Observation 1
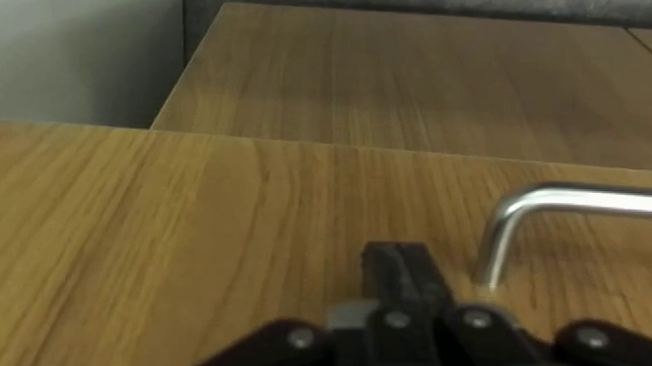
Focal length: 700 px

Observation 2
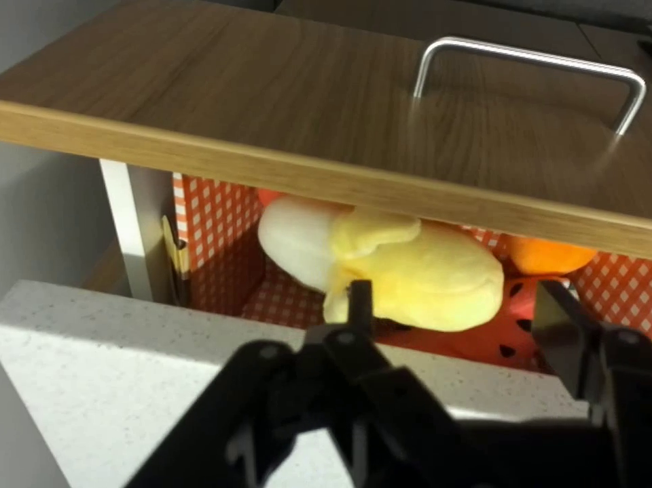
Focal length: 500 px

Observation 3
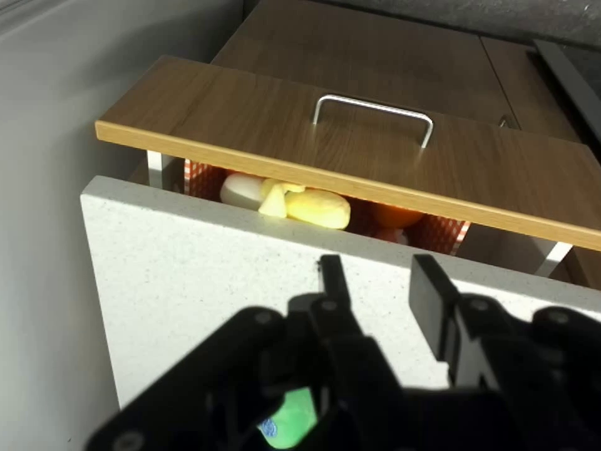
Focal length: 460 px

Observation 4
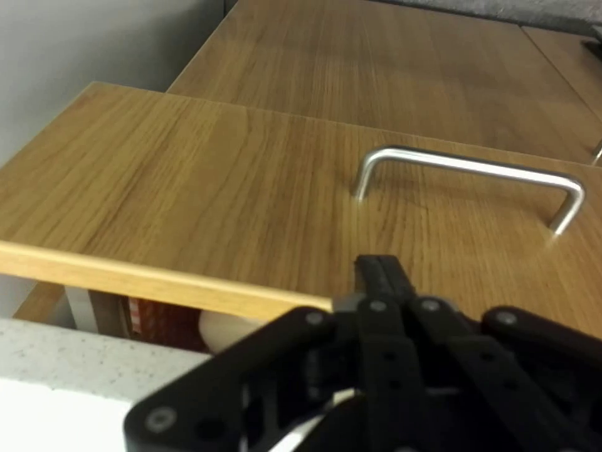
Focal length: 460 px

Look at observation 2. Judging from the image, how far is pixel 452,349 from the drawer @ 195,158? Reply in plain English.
17.2 cm

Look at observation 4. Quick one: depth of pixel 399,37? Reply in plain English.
I'd say 63.7 cm.

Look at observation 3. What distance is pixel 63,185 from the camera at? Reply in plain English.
49.4 cm.

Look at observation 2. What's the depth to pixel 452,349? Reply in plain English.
Roughly 27.6 cm from the viewpoint.

